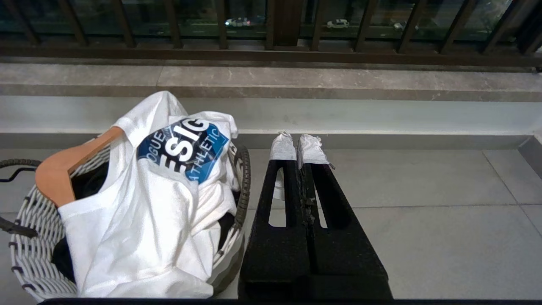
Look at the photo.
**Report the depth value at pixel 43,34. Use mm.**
Pixel 43,34 sits about 747 millimetres away.

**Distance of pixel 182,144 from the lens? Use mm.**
It's about 457 millimetres away.

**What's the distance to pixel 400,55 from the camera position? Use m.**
0.769 metres.

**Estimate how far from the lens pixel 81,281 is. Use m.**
Maybe 0.349 metres.

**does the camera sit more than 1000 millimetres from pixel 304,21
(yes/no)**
No.

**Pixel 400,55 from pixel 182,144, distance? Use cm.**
approx 64.6 centimetres

